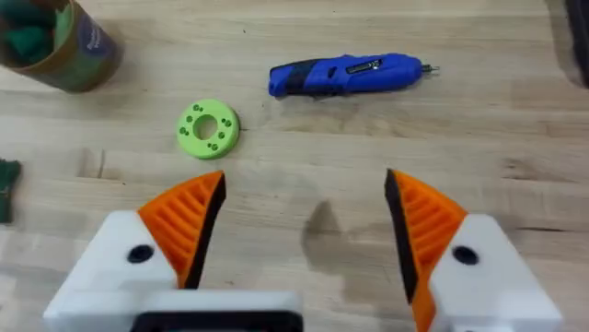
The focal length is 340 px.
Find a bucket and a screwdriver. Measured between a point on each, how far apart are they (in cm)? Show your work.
Bucket: pixel (55, 41), depth ≈ 48.4 cm
Screwdriver: pixel (345, 75), depth ≈ 44.1 cm
Gap across the image ≈ 41.6 cm
Depth gap = 48.4 − 44.1 = 4.3 cm
Straight-line distance = √(gap across the image² + depth gap²) = √(41.6² + 4.3²) = 41.8 cm
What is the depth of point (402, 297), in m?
0.41
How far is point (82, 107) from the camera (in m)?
0.55
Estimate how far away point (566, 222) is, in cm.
39.9
